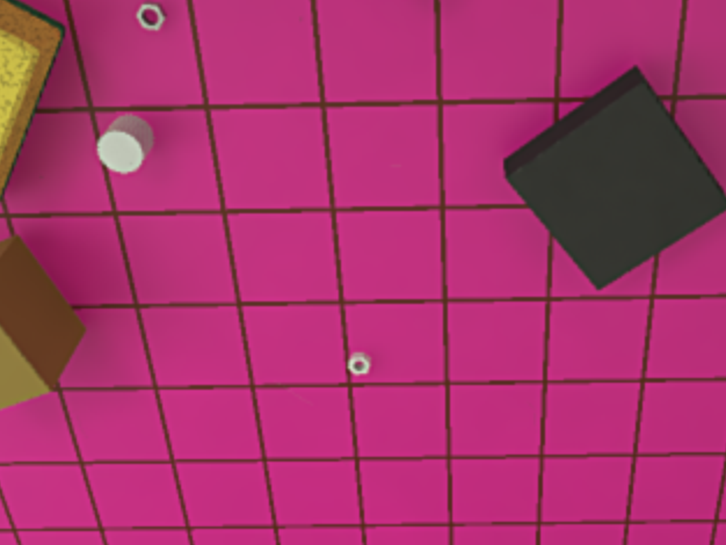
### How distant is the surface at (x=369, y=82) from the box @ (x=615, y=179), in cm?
11.2

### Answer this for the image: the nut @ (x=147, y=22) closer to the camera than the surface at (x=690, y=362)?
Yes

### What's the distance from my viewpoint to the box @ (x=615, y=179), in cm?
40.3

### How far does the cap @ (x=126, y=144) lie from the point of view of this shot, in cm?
41.7

